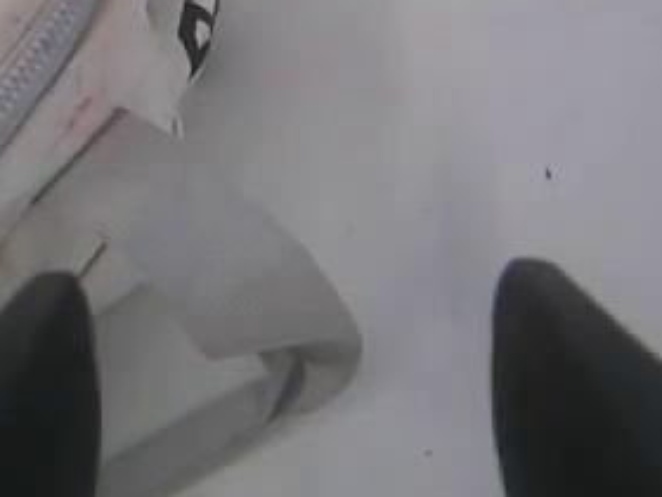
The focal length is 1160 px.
(1) Give the pixel coordinates of a grey handle.
Solution: (216, 268)
(2) Which object lies further away from the lens, the spot at (65, 318) or the spot at (403, 301)?
Solution: The spot at (403, 301)
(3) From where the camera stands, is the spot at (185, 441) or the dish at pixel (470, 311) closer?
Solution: Not in view
